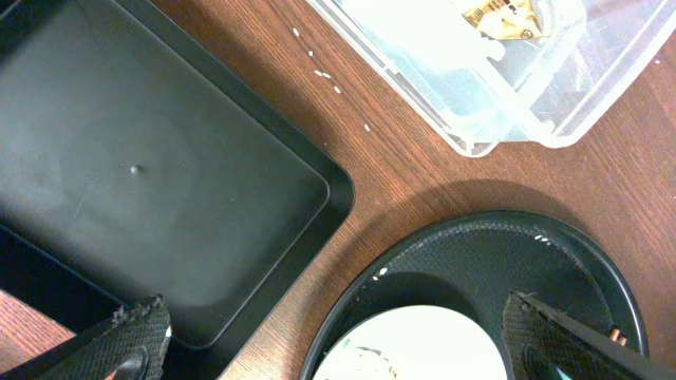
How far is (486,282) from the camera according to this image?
31.9cm

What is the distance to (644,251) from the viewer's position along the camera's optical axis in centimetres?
37.0

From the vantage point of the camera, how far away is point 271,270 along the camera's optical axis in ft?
0.892

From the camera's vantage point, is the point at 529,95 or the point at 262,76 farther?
the point at 529,95

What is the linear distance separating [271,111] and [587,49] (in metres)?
0.261

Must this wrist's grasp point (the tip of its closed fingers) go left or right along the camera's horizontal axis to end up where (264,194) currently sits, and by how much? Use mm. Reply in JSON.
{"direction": "left", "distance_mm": 58}

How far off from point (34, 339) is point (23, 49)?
198 millimetres

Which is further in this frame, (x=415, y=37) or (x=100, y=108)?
(x=415, y=37)

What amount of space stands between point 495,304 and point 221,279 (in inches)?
9.81

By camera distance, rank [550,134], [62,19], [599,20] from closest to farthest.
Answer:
[550,134], [62,19], [599,20]

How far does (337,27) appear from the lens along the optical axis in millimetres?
277

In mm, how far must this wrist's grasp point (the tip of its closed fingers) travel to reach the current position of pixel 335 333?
201

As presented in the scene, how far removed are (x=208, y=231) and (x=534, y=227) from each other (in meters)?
0.291

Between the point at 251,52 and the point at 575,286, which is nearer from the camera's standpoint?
the point at 251,52

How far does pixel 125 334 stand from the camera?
76 millimetres

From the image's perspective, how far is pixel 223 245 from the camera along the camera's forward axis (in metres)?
0.263

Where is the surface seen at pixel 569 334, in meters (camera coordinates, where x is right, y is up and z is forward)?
(0.047, -0.029, 0.069)

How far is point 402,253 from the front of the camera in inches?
11.61

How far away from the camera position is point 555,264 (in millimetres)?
336

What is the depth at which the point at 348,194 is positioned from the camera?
0.268 m

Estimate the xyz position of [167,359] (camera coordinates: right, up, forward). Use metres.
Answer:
(-0.126, -0.123, 0.248)

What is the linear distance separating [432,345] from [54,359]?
0.293 metres

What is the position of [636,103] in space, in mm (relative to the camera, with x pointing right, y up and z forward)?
(315, 92, 360)

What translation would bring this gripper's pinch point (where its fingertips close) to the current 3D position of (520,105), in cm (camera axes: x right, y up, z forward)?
(10.7, 8.4, 10.5)

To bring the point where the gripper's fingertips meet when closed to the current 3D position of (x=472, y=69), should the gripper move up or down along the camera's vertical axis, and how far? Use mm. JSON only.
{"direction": "up", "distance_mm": 106}

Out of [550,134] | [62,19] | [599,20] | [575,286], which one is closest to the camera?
[550,134]

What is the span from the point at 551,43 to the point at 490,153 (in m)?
0.122
